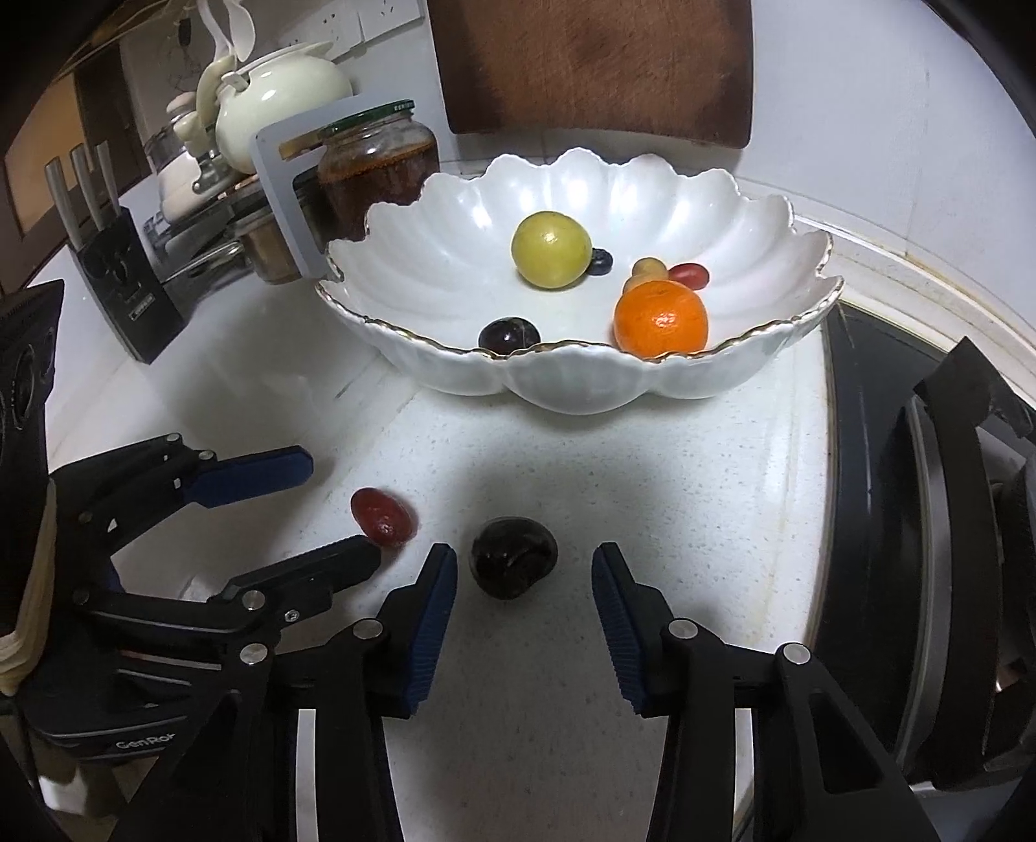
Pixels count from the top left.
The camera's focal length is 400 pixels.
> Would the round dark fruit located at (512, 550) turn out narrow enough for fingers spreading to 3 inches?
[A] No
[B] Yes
[B]
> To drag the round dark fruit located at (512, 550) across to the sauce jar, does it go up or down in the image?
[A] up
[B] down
[A]
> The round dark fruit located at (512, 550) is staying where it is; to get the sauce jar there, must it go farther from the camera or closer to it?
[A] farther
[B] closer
[B]
